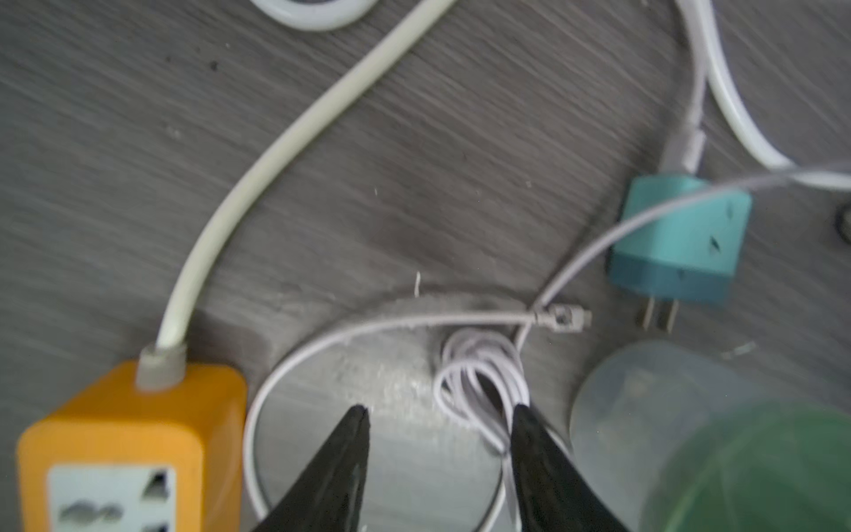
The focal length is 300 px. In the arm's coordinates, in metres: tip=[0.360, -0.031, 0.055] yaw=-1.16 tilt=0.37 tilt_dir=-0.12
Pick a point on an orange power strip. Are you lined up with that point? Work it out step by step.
Orange power strip: pixel (129, 451)
Spot straight below the gripper: (416, 363)
Gap right in the image ≈ -0.089 m
Gap up in the image ≈ -0.001 m
Image right, in the arm's axes = (cos(yaw), sin(yaw)) = (cos(-1.16), sin(-1.16)) = (0.399, -0.917)
Image up, in the arm's axes = (-sin(yaw), cos(yaw)) = (0.917, 0.399)
Move = gap right · image right + gap up · image up = -0.089 · (0.399, -0.917) + (-0.001) · (0.917, 0.399) = (-0.036, 0.081) m
Target = tip + move = (0.360, -0.031) + (-0.036, 0.081) = (0.324, 0.050) m
Distance to move = √((-0.036)² + 0.081²) = 0.089 m
Lined up (within 0.02 m)? 0.089 ≥ 0.02, so no
